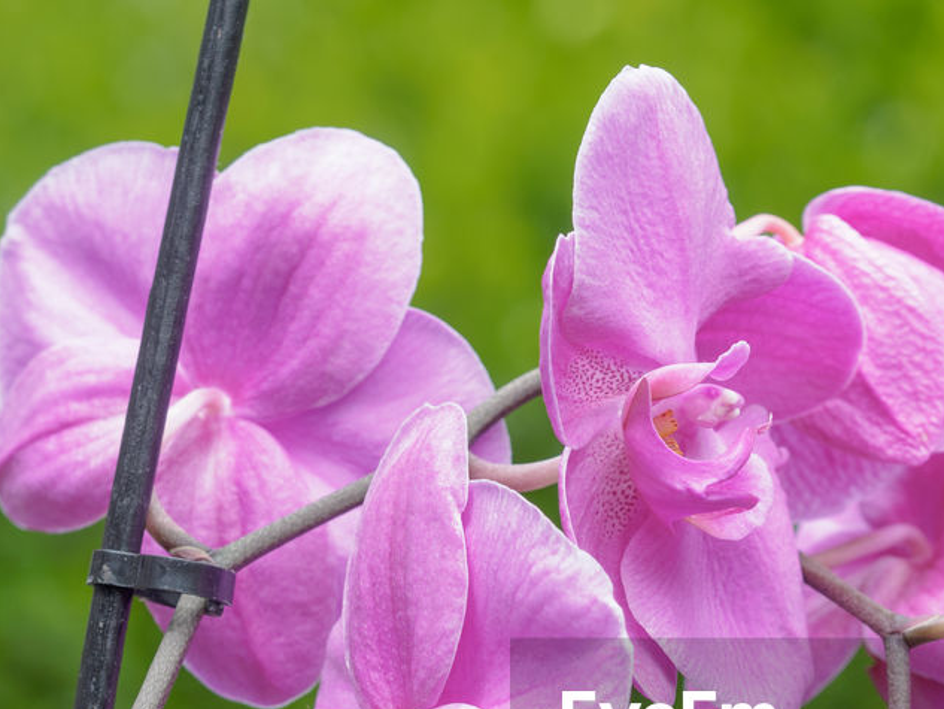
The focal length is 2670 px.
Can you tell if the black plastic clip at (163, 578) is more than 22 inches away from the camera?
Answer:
No
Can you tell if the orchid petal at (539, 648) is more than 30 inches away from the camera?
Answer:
No
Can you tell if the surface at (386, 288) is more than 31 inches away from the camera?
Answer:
No
